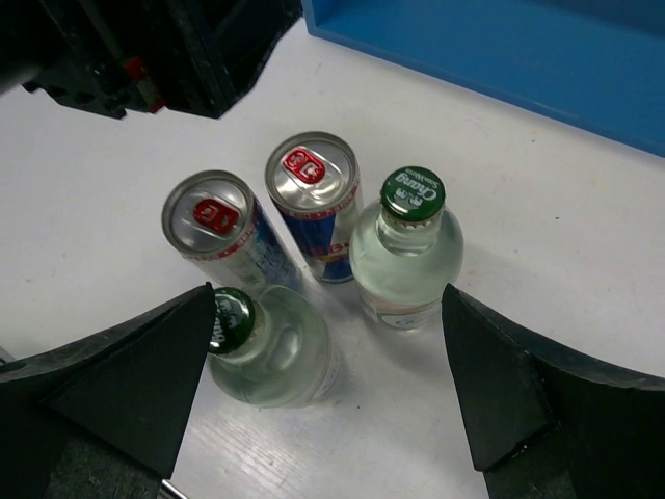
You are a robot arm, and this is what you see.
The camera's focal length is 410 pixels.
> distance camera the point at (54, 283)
36.4 cm
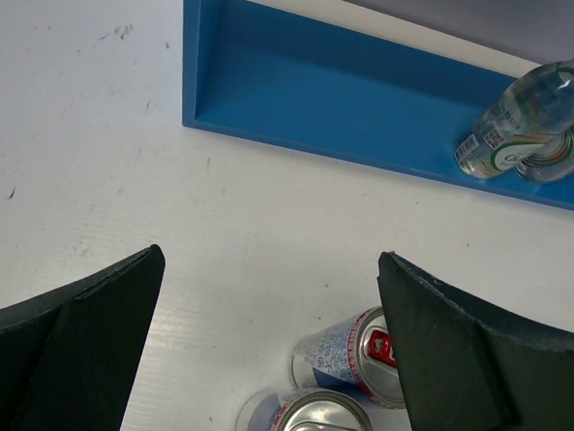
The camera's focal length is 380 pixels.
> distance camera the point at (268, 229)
35.4 cm
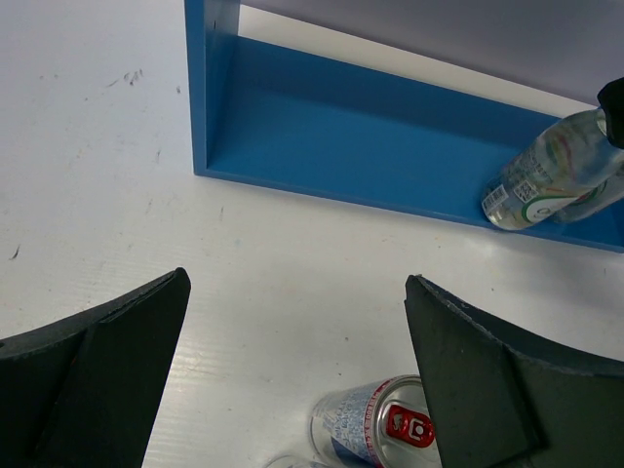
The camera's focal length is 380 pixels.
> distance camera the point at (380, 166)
41.6 cm
